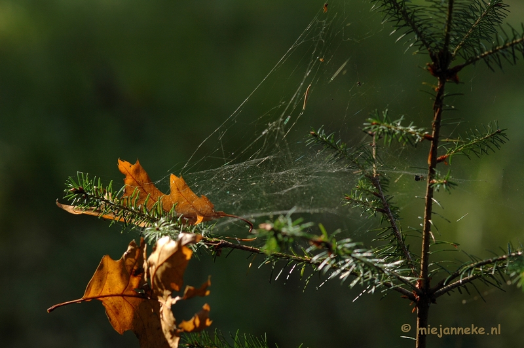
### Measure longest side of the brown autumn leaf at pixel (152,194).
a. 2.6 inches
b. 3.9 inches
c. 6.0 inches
c. 6.0 inches

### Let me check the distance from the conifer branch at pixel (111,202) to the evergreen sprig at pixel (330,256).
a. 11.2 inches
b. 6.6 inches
b. 6.6 inches

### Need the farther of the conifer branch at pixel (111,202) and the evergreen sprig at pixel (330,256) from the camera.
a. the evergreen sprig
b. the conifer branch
b. the conifer branch

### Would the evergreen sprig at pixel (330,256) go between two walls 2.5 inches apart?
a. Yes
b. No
a. Yes

